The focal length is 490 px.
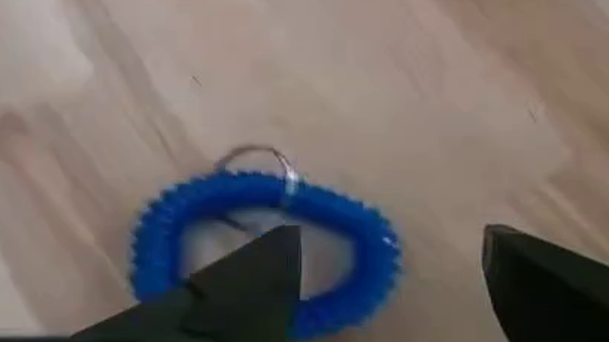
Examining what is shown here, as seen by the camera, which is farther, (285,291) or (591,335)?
(285,291)

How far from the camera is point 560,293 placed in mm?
75

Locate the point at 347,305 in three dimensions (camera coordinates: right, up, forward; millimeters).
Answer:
(11, -33, 122)

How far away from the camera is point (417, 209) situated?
0.438 ft

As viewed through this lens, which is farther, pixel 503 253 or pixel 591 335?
pixel 503 253

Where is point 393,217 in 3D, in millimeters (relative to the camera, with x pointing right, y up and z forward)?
(25, -13, 138)

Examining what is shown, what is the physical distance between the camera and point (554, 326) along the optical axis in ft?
0.254

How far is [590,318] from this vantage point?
0.068 m

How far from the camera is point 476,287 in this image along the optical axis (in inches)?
5.00

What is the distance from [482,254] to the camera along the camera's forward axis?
0.127 meters

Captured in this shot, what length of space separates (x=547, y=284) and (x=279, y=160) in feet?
0.289

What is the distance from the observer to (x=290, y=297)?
0.319 feet

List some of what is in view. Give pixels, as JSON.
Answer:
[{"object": "blue coiled rubbery ring", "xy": [372, 265]}]

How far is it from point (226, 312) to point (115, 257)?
9.4 centimetres

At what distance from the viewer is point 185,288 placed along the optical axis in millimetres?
74

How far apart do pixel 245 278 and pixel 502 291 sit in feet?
0.173

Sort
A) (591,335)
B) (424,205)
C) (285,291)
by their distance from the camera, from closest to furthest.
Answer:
1. (591,335)
2. (285,291)
3. (424,205)

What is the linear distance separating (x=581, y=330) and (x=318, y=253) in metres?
0.075
